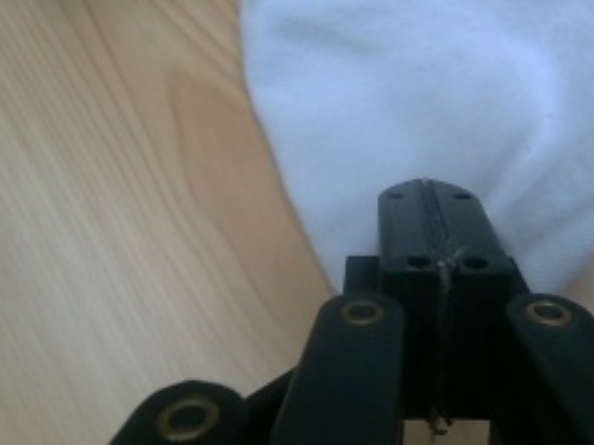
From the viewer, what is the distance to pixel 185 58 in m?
0.13

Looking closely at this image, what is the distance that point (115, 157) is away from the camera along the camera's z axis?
0.417 ft

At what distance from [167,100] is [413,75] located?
0.06 m

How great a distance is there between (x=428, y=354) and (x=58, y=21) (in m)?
0.12

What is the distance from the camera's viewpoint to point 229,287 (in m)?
0.12

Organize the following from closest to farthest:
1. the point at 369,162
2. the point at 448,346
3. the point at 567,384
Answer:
the point at 567,384 < the point at 448,346 < the point at 369,162

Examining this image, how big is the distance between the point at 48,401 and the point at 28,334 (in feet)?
0.05

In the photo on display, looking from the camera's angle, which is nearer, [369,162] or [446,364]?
[446,364]

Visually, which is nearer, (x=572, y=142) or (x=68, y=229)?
(x=572, y=142)

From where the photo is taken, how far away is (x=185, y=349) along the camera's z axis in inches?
4.44

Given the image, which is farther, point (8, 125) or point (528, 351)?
point (8, 125)

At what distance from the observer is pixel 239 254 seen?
11.7 cm

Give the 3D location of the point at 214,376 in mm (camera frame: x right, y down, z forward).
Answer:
(-16, 30, 111)

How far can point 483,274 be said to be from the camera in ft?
0.24

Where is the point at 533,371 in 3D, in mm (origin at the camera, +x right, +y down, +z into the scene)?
(28, 18, 61)

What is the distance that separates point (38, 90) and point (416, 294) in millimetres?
105

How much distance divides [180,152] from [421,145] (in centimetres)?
5.5

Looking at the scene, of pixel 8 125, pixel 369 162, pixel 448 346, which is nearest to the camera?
pixel 448 346

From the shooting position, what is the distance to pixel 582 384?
0.06 metres

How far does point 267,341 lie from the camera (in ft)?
0.37

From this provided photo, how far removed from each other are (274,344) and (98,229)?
0.150ft

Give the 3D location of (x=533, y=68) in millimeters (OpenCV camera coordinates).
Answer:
(49, -32, 105)

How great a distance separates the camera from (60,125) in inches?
5.16
